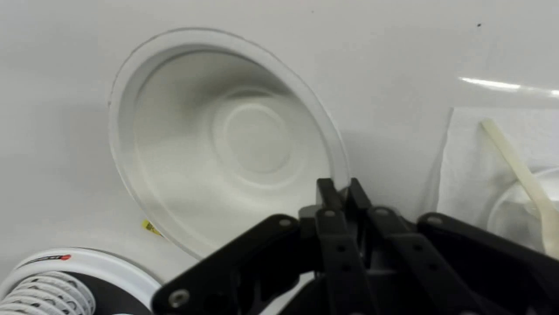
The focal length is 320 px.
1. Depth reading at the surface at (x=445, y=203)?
330 mm
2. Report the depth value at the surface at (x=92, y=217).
375 mm
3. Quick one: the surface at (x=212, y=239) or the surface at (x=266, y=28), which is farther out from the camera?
the surface at (x=266, y=28)
